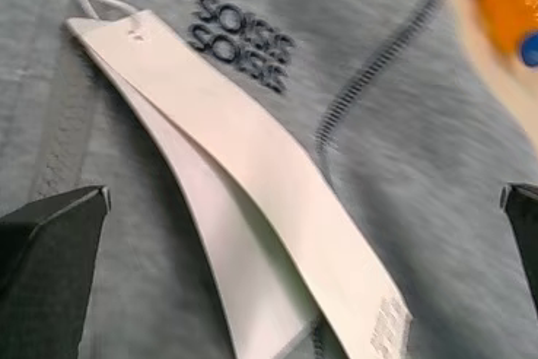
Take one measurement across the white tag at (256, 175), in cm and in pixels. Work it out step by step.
Real size ≈ 13.9 cm
Endpoints: (127, 18), (403, 354)
Size in pixels = sqrt((403 - 127)^2 + (354 - 18)^2) = 435 px
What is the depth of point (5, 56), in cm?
14.6
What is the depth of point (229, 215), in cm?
15.5
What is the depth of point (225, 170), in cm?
15.8
